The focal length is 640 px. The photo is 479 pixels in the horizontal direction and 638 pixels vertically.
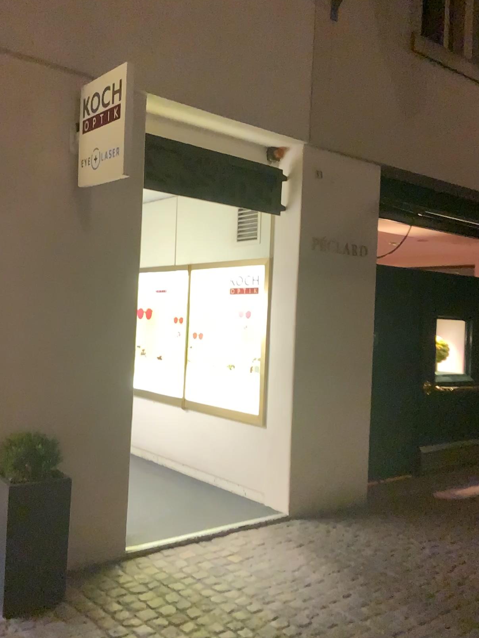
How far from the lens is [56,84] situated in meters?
3.84

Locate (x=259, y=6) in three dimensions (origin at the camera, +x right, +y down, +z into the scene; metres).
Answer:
(0.15, -2.43, 4.91)

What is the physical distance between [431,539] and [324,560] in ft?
3.22

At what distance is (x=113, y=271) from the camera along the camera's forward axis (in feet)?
13.6

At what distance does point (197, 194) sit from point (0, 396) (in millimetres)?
2062

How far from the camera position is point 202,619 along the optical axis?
11.4ft

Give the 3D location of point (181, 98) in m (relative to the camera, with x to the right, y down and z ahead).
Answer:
(-0.40, -1.52, 4.38)

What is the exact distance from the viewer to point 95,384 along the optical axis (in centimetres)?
410

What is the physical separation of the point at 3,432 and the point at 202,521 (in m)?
1.78

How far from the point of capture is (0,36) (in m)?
3.57

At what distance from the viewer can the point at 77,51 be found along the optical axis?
3.87 m

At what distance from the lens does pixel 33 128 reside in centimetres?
375

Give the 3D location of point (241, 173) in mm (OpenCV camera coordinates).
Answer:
(15, -1137, 4938)

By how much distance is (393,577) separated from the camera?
4111mm

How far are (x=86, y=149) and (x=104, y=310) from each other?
1.04 m

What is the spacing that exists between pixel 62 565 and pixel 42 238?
190cm

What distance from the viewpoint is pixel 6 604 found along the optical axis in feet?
11.1

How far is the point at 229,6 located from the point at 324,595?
4.09m
